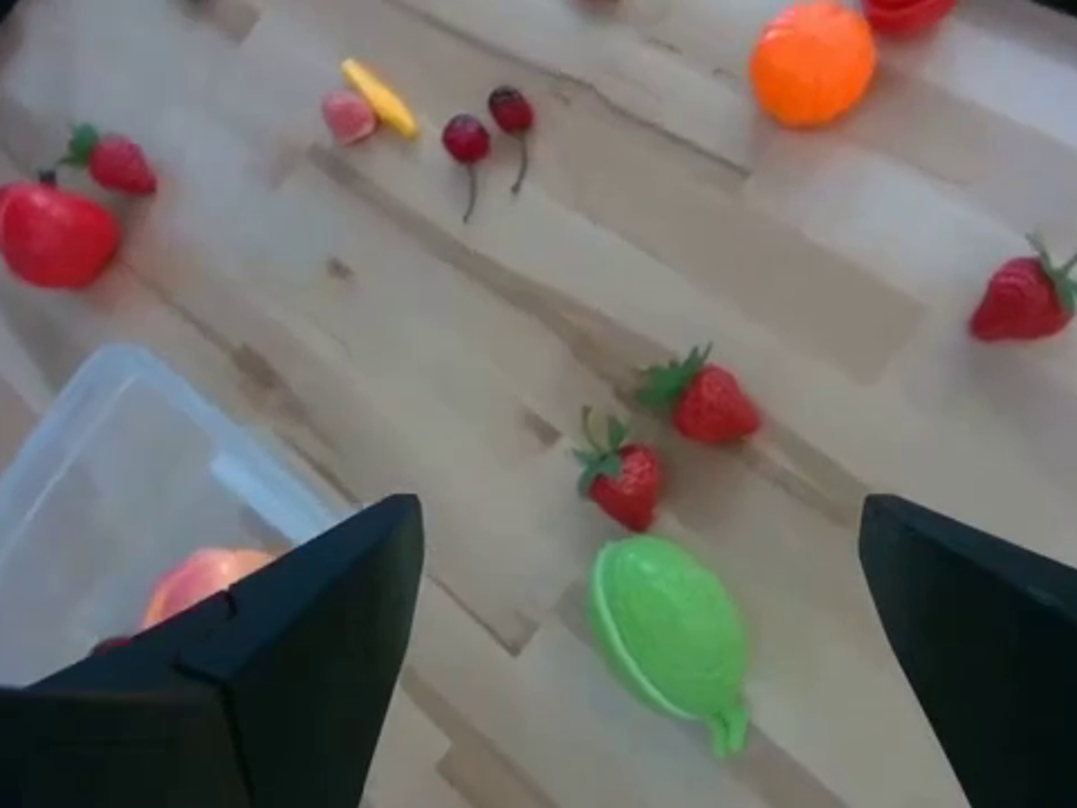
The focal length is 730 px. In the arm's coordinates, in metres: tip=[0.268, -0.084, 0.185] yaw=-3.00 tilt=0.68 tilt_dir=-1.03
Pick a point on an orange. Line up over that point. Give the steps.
Orange: at (813, 57)
Spot straight below the gripper: (767, 569)
Gap right in the picture ≈ 0.033 m
Gap up in the picture ≈ 0.203 m
Picture right, in the arm's axes = (cos(yaw), sin(yaw)) = (cos(-3.00), sin(-3.00)) = (-0.990, -0.141)
Picture up, in the arm's axes = (-sin(yaw), cos(yaw)) = (0.141, -0.990)
Move = gap right × picture right + gap up × picture up = 0.033 × (-0.990, -0.141) + 0.203 × (0.141, -0.990) = (-0.004, -0.206) m
New position = tip + move = (0.268, -0.084) + (-0.004, -0.206) = (0.264, -0.290) m
Length of the move = √((-0.004)² + (-0.206)²) = 0.206 m
Lined up already (within 0.02 m)? 0.206 ≥ 0.02, so no
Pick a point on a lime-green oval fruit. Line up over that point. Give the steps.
Lime-green oval fruit: at (669, 627)
Spot straight below the gripper: (767, 569)
Gap right in the picture ≈ -0.031 m
Gap up in the picture ≈ -0.021 m
Picture right, in the arm's axes = (cos(yaw), sin(yaw)) = (cos(-3.00), sin(-3.00)) = (-0.990, -0.141)
Picture up, in the arm's axes = (-sin(yaw), cos(yaw)) = (0.141, -0.990)
Move = gap right × picture right + gap up × picture up = -0.031 × (-0.990, -0.141) + (-0.021) × (0.141, -0.990) = (0.028, 0.025) m
New position = tip + move = (0.268, -0.084) + (0.028, 0.025) = (0.296, -0.059) m
Length of the move = √(0.028² + 0.025²) = 0.038 m
Lined up already (within 0.02 m)? 0.038 ≥ 0.02, so no
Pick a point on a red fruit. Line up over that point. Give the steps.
Red fruit: at (1033, 299)
Spot straight below the gripper: (767, 569)
Gap right in the picture ≈ 0.101 m
Gap up in the picture ≈ 0.094 m
Picture right, in the arm's axes = (cos(yaw), sin(yaw)) = (cos(-3.00), sin(-3.00)) = (-0.990, -0.141)
Picture up, in the arm's axes = (-sin(yaw), cos(yaw)) = (0.141, -0.990)
Move = gap right × picture right + gap up × picture up = 0.101 × (-0.990, -0.141) + 0.094 × (0.141, -0.990) = (-0.087, -0.107) m
New position = tip + move = (0.268, -0.084) + (-0.087, -0.107) = (0.181, -0.191) m
Length of the move = √((-0.087)² + (-0.107)²) = 0.138 m
Lined up already (within 0.02 m)? 0.138 ≥ 0.02, so no
